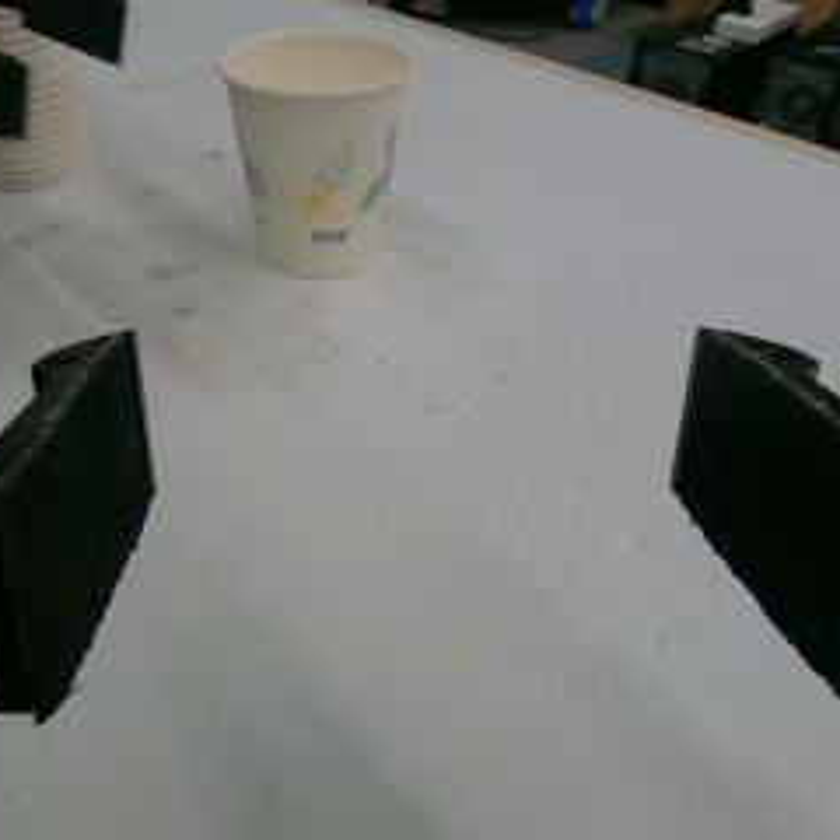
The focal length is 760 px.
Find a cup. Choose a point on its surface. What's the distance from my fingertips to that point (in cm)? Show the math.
Where the fingertips would meet: at (412, 477), depth ≈ 11.2 cm
Cup: at (320, 176), depth ≈ 28.5 cm
Ahead = object depth − fingertip depth = 28.5 − 11.2 = 17.3 cm
Right of the fingertips ≈ -2.1 cm
Down from the fingertips ≈ -10.0 cm
Straight-line distance = √(ahead² + right² + down²) = √(17.3² + (-2.1)² + (-10.0)²) = 20.1 cm
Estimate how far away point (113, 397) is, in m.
0.101
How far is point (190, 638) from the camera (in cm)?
19.6
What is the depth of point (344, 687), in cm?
18.7
